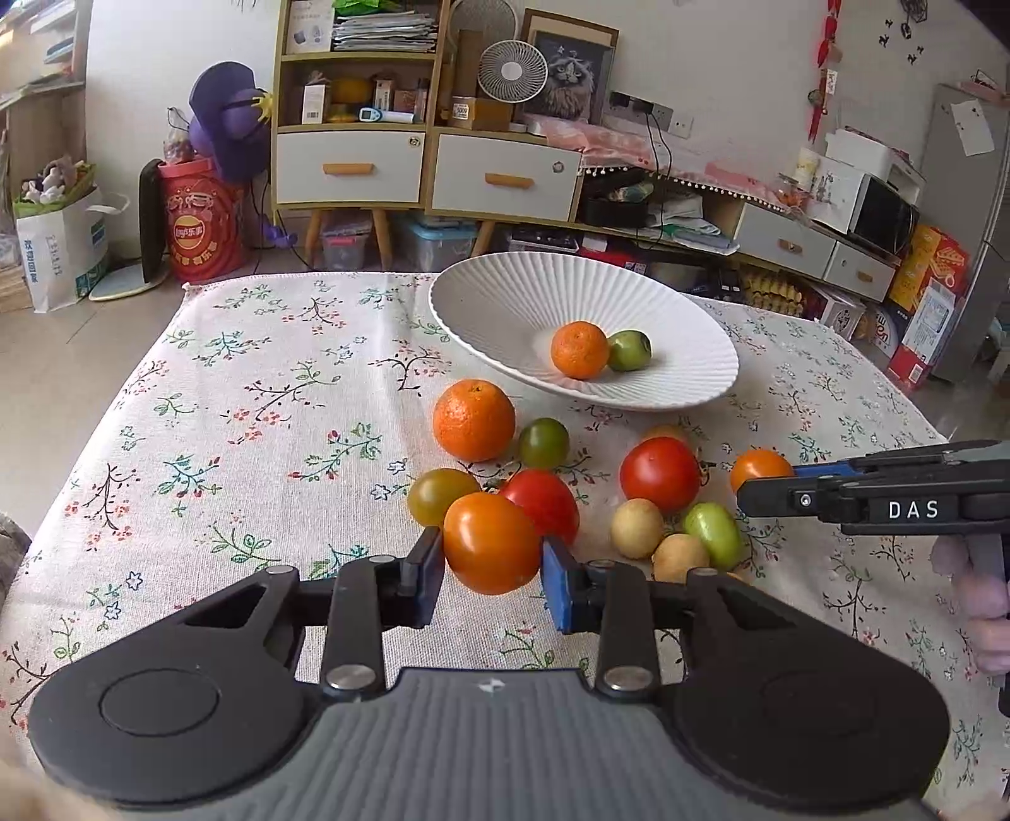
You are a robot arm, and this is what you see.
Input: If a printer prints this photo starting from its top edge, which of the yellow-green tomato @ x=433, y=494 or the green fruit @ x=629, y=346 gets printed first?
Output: the green fruit
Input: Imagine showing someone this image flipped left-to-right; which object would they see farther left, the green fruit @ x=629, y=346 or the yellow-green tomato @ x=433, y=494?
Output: the green fruit
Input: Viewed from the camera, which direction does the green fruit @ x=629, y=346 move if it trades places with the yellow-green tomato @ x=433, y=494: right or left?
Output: left
